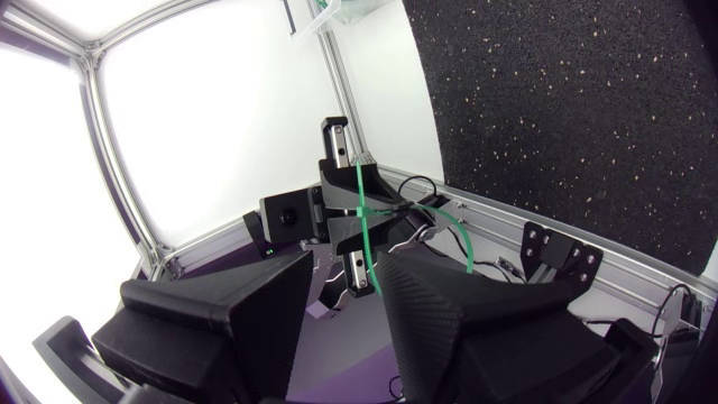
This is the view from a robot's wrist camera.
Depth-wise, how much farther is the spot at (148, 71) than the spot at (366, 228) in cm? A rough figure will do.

The spot at (148, 71) is 35 centimetres farther back.

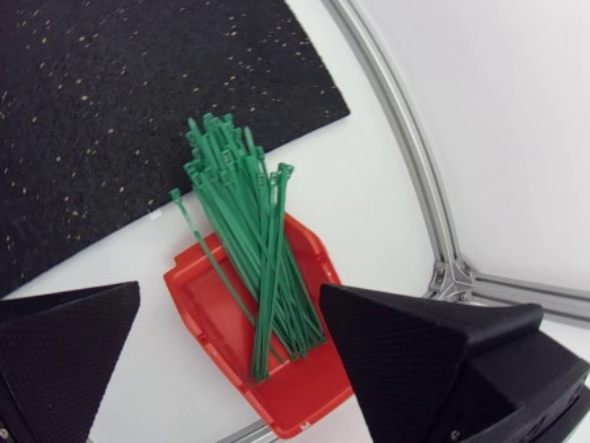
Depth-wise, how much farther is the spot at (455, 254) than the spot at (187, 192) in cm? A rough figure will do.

The spot at (455, 254) is 18 centimetres farther back.

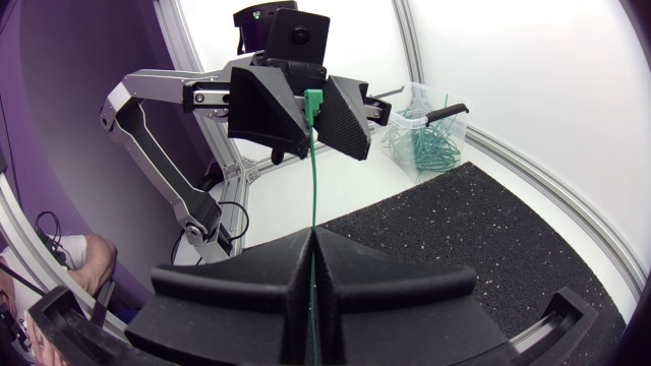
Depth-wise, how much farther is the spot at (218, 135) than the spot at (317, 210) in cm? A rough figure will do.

The spot at (218, 135) is 15 centimetres farther back.

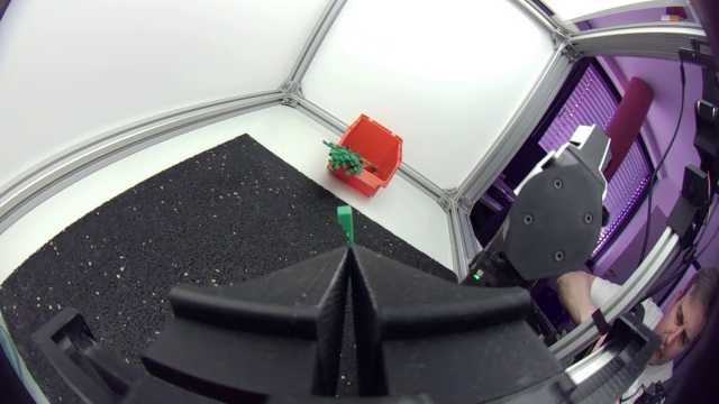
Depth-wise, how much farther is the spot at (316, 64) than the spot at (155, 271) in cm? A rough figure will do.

The spot at (316, 64) is 59 centimetres farther back.

